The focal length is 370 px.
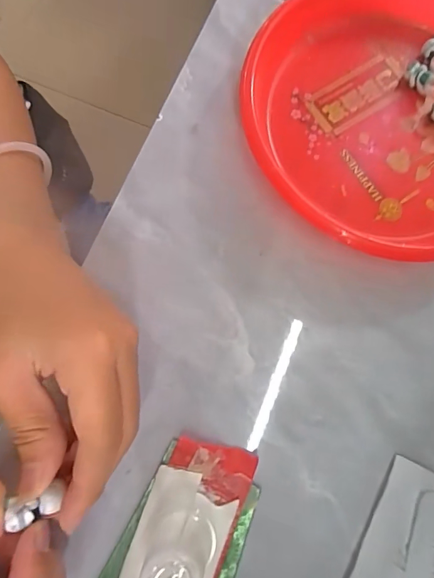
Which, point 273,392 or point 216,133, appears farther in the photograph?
point 216,133

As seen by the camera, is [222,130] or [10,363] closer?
[10,363]

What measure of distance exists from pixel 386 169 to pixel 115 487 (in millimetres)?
253

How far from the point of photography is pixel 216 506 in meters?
0.211

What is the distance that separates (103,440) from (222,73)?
0.770 ft

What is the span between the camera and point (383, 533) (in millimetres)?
207

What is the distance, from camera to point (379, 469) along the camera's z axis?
212mm

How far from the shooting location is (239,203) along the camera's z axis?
0.239m

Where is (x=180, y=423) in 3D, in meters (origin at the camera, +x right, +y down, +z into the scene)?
(-0.018, 0.076, 0.224)

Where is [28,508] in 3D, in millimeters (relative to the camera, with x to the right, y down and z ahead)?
(-75, 89, 170)

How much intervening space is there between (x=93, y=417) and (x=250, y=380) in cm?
9.2

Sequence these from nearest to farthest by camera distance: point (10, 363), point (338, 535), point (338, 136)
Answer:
point (10, 363)
point (338, 535)
point (338, 136)

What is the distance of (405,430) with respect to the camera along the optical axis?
0.708 feet

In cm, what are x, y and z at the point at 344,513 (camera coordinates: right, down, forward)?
(7.4, 12.6, 21.1)

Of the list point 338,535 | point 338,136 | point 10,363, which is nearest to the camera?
point 10,363

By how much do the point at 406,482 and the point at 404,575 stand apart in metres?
0.049

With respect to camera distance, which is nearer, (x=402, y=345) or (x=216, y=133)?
(x=402, y=345)

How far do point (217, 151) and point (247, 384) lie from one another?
15.1 centimetres

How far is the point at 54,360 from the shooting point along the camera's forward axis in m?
0.165

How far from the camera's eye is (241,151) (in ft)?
0.801

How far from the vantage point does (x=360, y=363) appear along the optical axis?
0.729 feet

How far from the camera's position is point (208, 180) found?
242 mm
